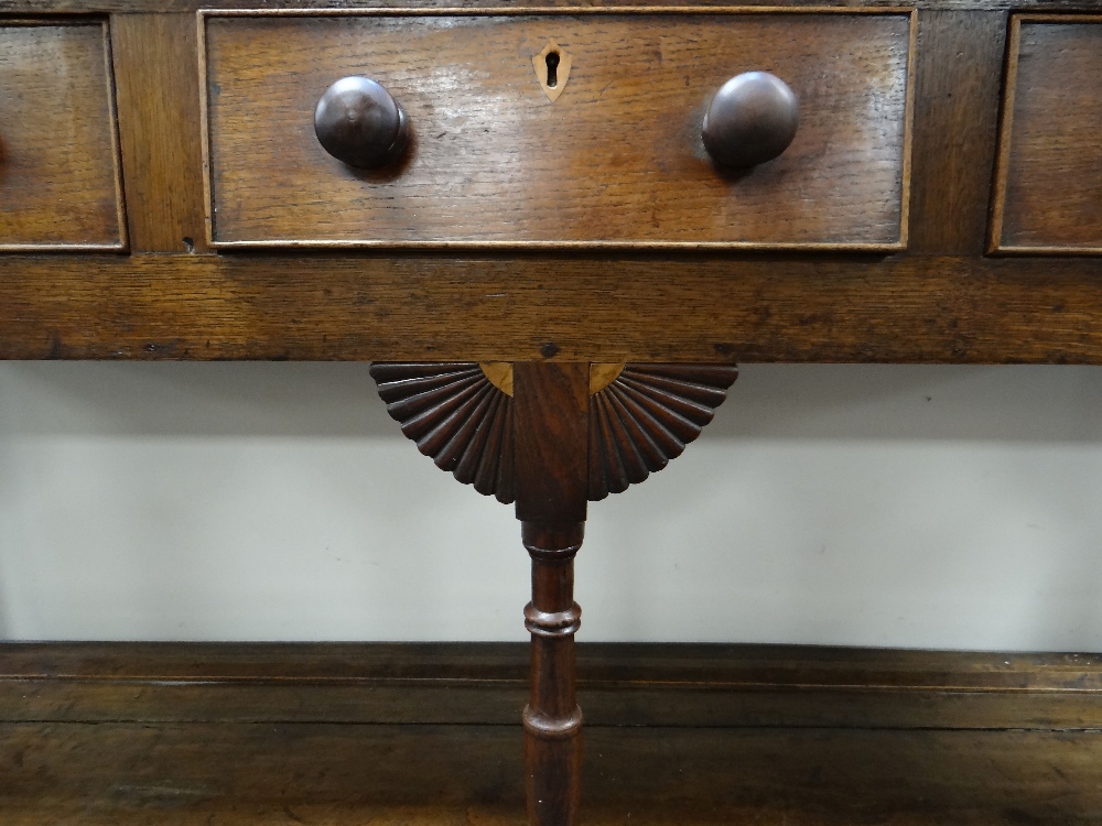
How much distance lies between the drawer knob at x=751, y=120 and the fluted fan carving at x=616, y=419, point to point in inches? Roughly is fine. Approx. 8 inches.
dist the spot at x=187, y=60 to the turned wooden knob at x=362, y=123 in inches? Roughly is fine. Approx. 5 inches.
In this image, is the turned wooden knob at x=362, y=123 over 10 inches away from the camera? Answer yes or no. Yes.
